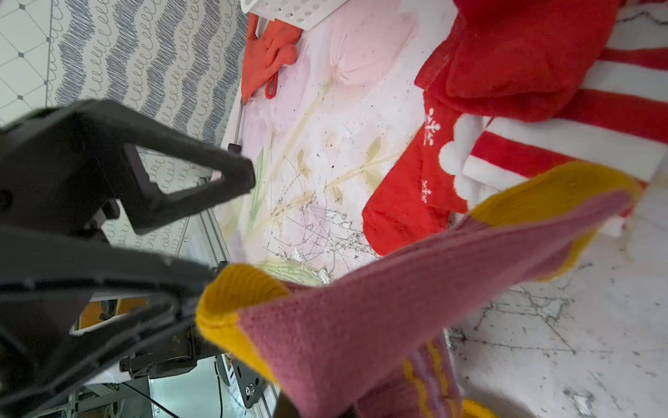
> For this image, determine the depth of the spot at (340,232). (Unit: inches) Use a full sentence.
The spot at (340,232) appears at a camera distance of 12.5 inches.
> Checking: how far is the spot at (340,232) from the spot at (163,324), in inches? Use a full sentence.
Measured point to point, the spot at (340,232) and the spot at (163,324) are 8.9 inches apart.
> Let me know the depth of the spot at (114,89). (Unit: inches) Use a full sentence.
The distance from the camera to the spot at (114,89) comes out to 17.8 inches.
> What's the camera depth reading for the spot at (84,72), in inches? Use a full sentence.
The range from the camera to the spot at (84,72) is 16.5 inches.
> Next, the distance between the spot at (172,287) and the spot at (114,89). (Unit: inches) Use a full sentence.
A straight line from the spot at (172,287) to the spot at (114,89) would be 20.1 inches long.
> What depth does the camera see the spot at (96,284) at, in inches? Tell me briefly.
The depth at the spot at (96,284) is 3.2 inches.
